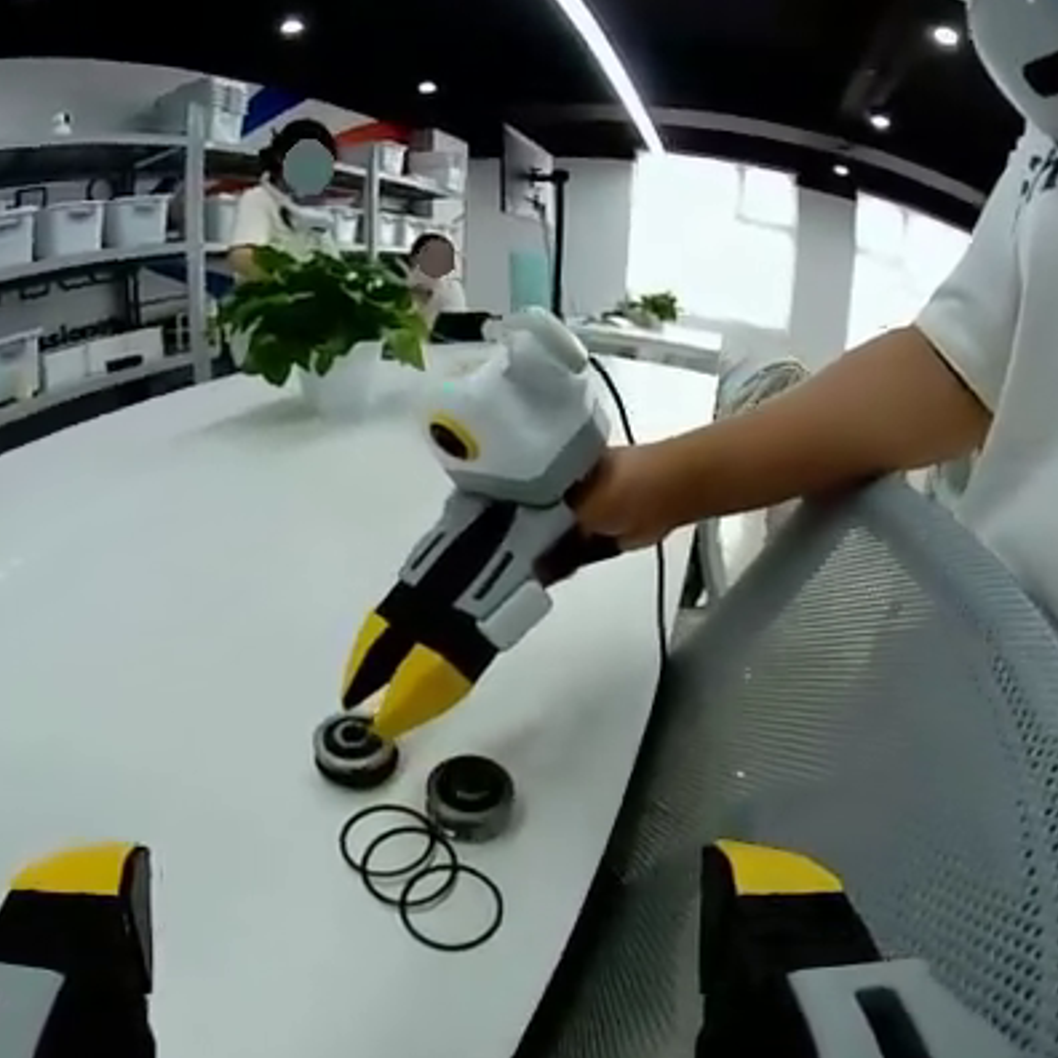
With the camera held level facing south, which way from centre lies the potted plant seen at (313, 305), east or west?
east
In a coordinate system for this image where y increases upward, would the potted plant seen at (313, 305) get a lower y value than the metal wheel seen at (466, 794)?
no
